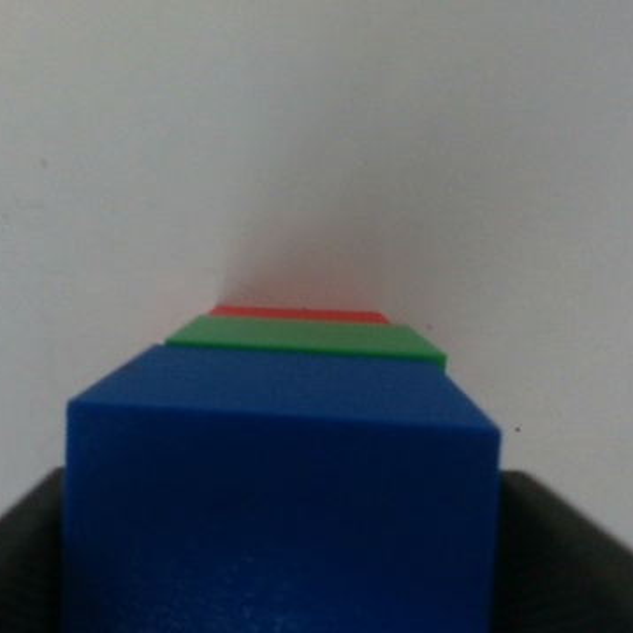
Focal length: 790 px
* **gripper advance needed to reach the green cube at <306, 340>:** 2.2in.
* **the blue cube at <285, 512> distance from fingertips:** 1.0in.
